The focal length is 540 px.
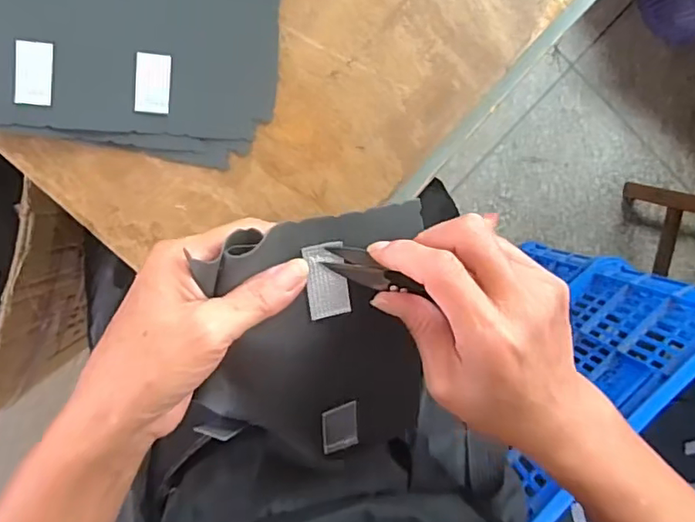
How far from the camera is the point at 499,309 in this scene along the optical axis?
9.11 inches

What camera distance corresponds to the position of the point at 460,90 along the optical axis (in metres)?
0.367

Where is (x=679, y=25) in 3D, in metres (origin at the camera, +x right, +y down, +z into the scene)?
(0.733, -0.516, 1.114)

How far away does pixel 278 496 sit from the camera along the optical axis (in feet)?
1.107

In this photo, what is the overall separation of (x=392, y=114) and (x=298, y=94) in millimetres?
65

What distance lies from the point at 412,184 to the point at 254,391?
17.3 cm

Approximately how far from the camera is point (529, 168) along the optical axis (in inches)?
46.55

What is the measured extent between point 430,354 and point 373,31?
22.3 centimetres

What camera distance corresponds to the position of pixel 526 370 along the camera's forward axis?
0.771ft

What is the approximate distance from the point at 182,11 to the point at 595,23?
1.153 metres

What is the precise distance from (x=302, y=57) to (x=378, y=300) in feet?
0.601

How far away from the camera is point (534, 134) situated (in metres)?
1.187

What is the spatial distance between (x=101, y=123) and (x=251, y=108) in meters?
0.093

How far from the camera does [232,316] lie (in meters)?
0.236

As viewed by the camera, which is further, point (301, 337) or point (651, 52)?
point (651, 52)

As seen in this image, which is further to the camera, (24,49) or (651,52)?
(651,52)

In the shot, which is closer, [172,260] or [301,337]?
[172,260]

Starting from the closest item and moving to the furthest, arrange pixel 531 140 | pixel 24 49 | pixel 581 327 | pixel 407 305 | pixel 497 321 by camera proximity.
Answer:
pixel 497 321 → pixel 407 305 → pixel 24 49 → pixel 581 327 → pixel 531 140

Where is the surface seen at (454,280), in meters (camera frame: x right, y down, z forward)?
(0.045, 0.007, 0.227)

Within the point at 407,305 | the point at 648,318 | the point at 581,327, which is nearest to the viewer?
the point at 407,305

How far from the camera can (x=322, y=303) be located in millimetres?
269

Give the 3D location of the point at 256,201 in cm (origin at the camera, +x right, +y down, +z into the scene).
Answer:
(-6.1, -4.2, 36.7)

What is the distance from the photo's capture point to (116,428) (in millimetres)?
233
